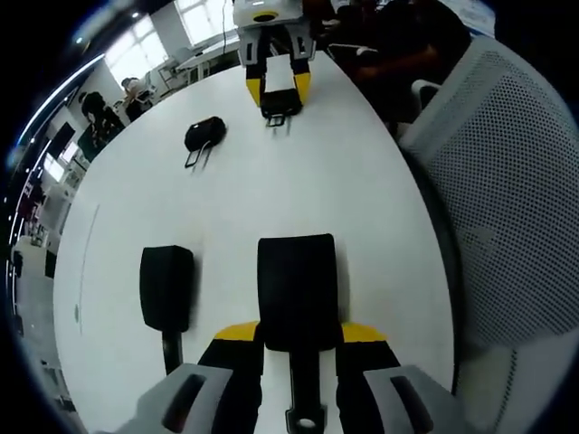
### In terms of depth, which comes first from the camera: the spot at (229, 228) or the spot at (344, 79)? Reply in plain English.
The closer one is the spot at (229, 228).

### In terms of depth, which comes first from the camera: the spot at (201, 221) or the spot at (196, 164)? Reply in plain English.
The closer one is the spot at (201, 221).

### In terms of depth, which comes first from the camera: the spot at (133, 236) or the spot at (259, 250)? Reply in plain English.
The closer one is the spot at (259, 250).

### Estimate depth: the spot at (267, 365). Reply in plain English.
11.7 cm or so.

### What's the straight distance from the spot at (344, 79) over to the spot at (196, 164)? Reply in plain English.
Looks like 28.5 cm.

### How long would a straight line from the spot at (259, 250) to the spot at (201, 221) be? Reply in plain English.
I get 9.6 cm.

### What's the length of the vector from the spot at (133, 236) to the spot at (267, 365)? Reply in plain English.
~22.4 cm

